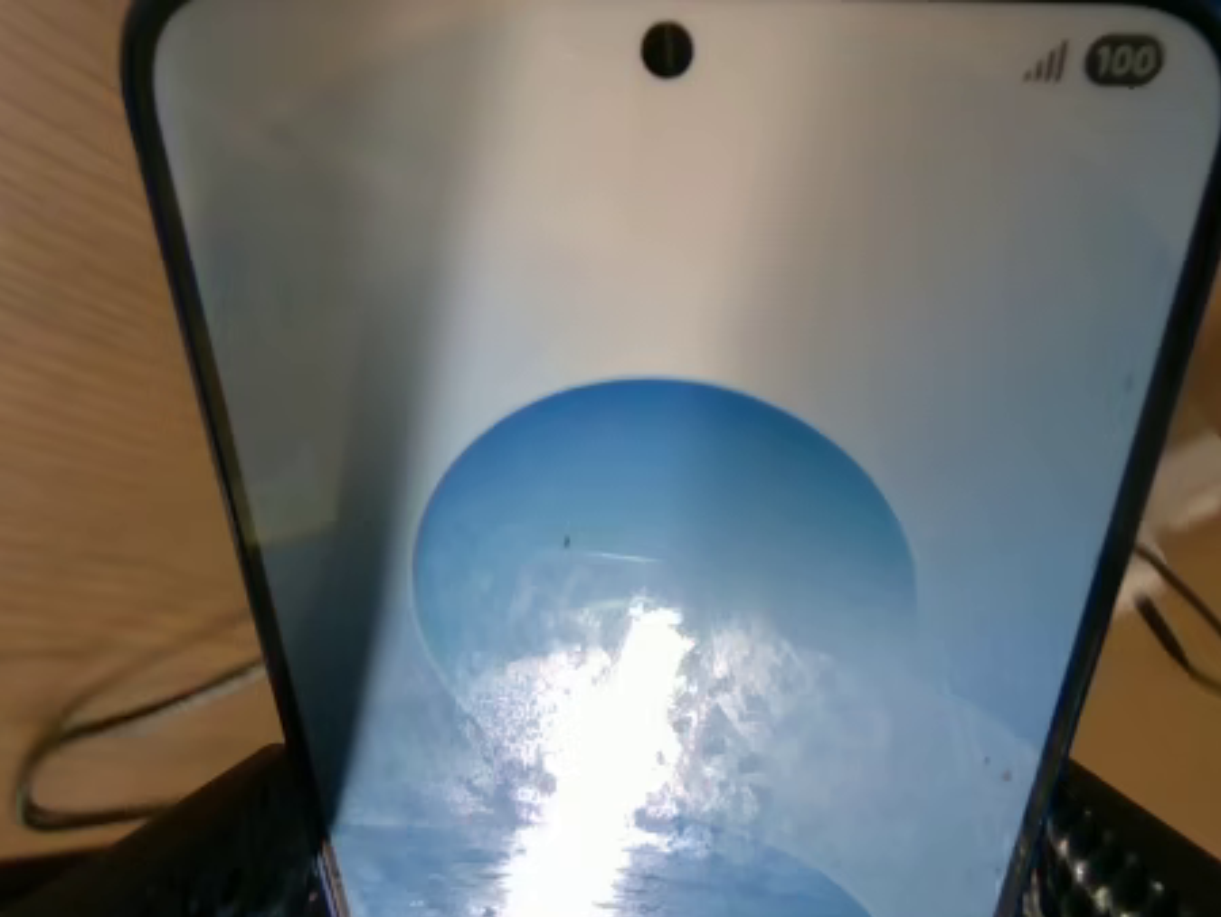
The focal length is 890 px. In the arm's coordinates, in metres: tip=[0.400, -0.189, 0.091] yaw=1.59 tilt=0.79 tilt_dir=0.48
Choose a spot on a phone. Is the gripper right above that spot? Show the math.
Phone: pixel (687, 288)
Where the gripper would land: (666, 801)
Error right in the picture ≈ 0.014 m
Error up in the picture ≈ 0.048 m
Picture right, in the arm's axes = (cos(yaw), sin(yaw)) = (cos(1.59), sin(1.59)) = (-0.019, 1.000)
Picture up, in the arm's axes = (-sin(yaw), cos(yaw)) = (-1.000, -0.019)
Move = error right × picture right + error up × picture up = 0.014 × (-0.019, 1.000) + 0.048 × (-1.000, -0.019) = (-0.048, 0.013) m
Target = tip + move = (0.400, -0.189) + (-0.048, 0.013) = (0.352, -0.176) m
Length of the move = √((-0.048)² + 0.013²) = 0.050 m
Lined up (within 0.02 m)? 0.050 ≥ 0.02, so no
